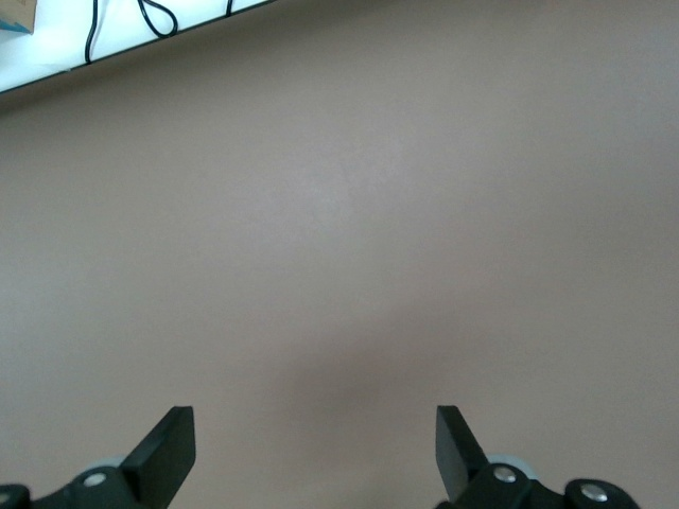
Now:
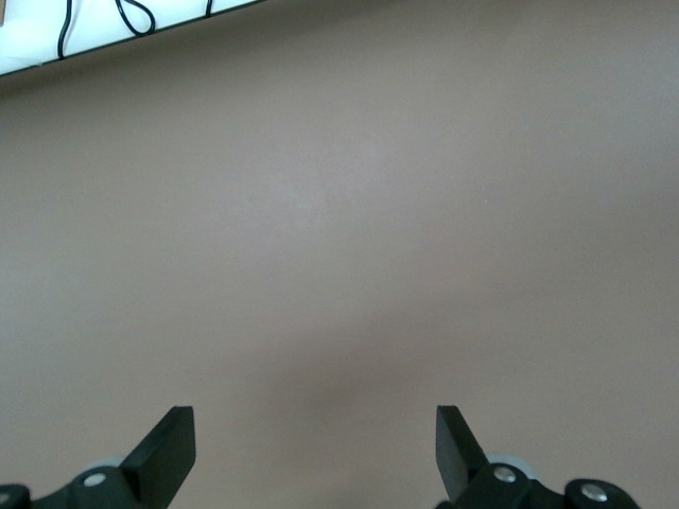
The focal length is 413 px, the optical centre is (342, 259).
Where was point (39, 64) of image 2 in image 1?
[68, 69]
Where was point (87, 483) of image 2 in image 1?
on the gripper
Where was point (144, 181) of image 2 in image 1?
[170, 181]
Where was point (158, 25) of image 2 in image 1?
[180, 27]
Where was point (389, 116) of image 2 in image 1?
[411, 107]
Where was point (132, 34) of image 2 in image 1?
[155, 36]
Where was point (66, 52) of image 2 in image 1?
[93, 57]
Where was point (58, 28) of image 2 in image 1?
[85, 34]
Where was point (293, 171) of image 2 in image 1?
[316, 166]
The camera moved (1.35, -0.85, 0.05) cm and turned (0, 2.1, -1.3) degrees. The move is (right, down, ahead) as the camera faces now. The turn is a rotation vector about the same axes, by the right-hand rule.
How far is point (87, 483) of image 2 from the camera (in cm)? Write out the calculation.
Same point in image 1: it moves with the camera, so can't triangulate
Depth by eye ≈ 10.2 cm
